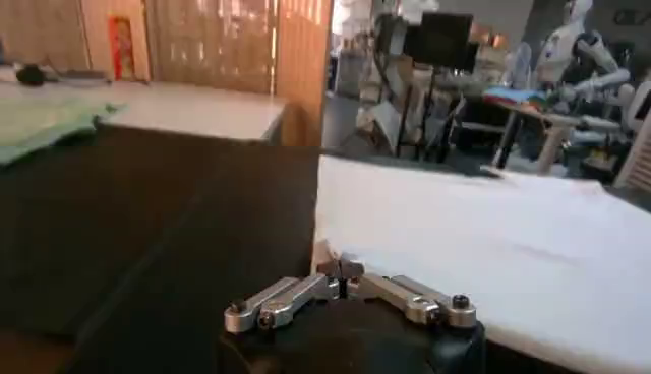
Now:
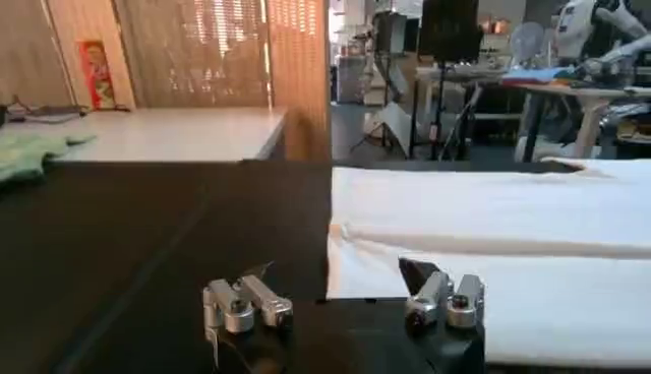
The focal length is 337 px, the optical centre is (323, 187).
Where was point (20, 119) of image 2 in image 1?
[54, 80]
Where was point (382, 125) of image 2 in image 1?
[373, 122]
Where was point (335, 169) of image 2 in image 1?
[322, 157]
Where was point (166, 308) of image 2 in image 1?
[206, 225]
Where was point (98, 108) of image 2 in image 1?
[119, 77]
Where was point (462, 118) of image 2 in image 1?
[445, 125]
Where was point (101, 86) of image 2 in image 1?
[123, 58]
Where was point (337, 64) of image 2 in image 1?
[338, 55]
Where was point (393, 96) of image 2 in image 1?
[387, 95]
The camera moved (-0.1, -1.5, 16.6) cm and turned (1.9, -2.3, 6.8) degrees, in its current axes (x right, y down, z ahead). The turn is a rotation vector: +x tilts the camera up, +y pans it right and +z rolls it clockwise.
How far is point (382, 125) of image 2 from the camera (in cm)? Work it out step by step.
In image 1: (373, 122)
Lens distortion: small
Corrected for the turn = (373, 122) rotated by (-1.9, 2.3, -6.8) degrees = (379, 127)
Shift in x = 379 - 382 = -3 px, too small to triangulate
Depth ~ 345.7 cm
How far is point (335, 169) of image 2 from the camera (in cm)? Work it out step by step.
In image 1: (322, 157)
Lens distortion: small
Corrected for the turn = (322, 157) rotated by (-1.9, 2.3, -6.8) degrees = (333, 168)
Shift in x = 333 - 335 = -2 px, too small to triangulate
Depth ~ 52.1 cm
